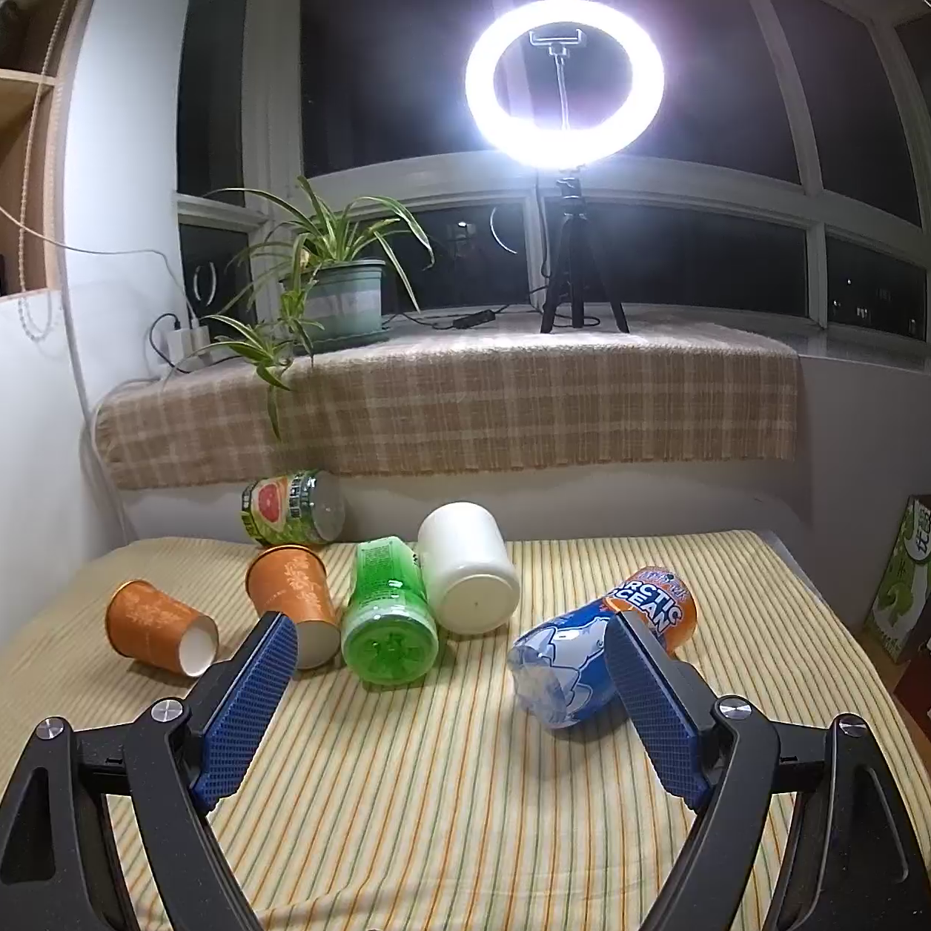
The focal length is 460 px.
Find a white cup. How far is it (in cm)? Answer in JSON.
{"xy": [469, 577], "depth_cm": 31.5}
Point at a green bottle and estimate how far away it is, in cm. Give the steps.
Position in the image: (387, 630)
Opposite edges: (342, 624), (426, 602)
Apparent size = √((426 − 342)² + (624 − 602)²) = 87 px
Real size ≈ 5.8 cm
Distance from the camera = focal length × real size ÷ apparent size = 460 × 5.8 ÷ 87 = 30.7 cm
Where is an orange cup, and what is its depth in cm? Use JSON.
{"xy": [153, 627], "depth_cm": 28.4}
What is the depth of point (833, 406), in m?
0.401
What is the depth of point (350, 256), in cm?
54.2
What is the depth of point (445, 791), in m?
0.219
